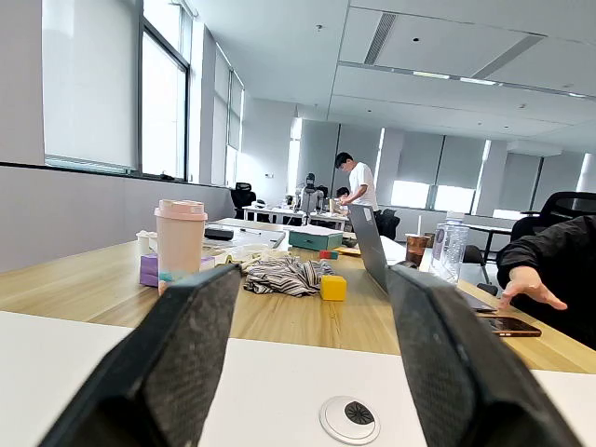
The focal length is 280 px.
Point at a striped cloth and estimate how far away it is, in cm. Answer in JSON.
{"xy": [284, 276], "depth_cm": 60.6}
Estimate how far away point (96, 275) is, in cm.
56.5
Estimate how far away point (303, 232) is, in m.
1.075
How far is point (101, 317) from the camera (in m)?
0.408
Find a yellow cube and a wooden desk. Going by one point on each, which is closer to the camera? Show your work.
Yellow cube: pixel (332, 288), depth ≈ 57.1 cm
Wooden desk: pixel (85, 290), depth ≈ 49.3 cm
Comparison: 49.3 < 57.1
Answer: wooden desk
